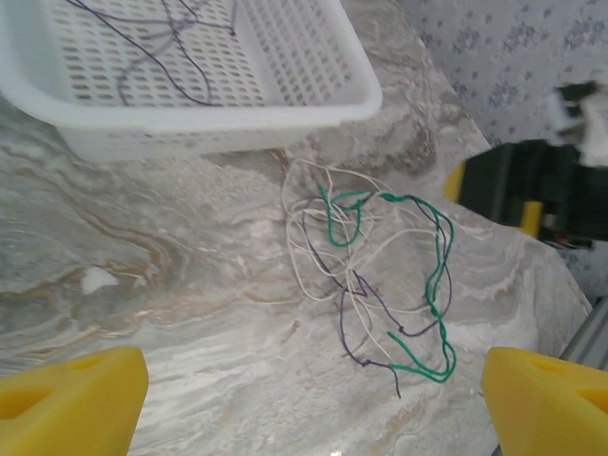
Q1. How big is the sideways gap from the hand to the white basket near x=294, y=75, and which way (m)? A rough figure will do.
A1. Looks like 0.02 m left.

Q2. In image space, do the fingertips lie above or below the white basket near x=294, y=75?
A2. In the photo, the fingertips are below the white basket near x=294, y=75.

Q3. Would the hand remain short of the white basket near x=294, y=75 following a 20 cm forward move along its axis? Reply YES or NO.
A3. YES

